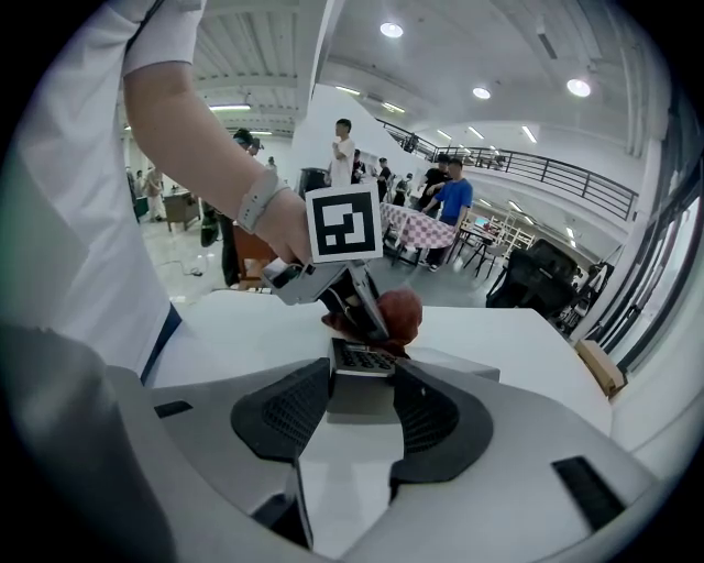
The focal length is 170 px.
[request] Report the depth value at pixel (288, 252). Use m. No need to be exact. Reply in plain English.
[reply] It's 0.19 metres away.
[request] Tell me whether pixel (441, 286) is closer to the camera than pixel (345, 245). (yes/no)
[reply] no
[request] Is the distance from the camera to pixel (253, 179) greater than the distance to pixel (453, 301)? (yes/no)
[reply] no
